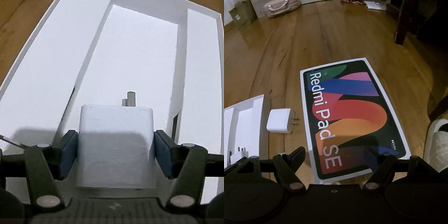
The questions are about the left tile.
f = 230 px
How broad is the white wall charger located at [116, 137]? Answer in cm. ~4.6 centimeters
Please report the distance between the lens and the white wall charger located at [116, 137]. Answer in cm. ~13.8 centimeters
